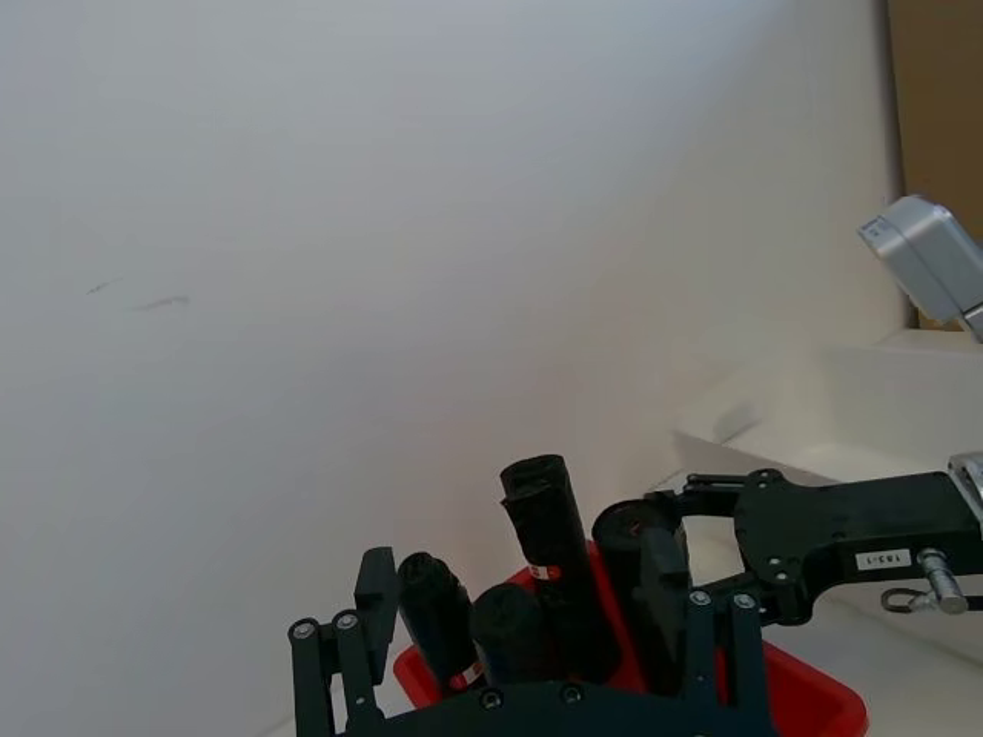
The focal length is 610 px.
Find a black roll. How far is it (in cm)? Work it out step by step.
Pixel: (541, 505)
Opposite edges: (534, 579), (589, 563)
Span in the image = √((589 - 534)² + (579 - 563)²) = 57 px
Actual span ≈ 3.9 cm
Distance from the camera = focal length × actual span / span in the image = 610 × 3.9 / 57 = 41.7 cm
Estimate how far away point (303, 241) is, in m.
0.46
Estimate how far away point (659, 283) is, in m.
0.62
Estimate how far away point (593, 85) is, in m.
0.56
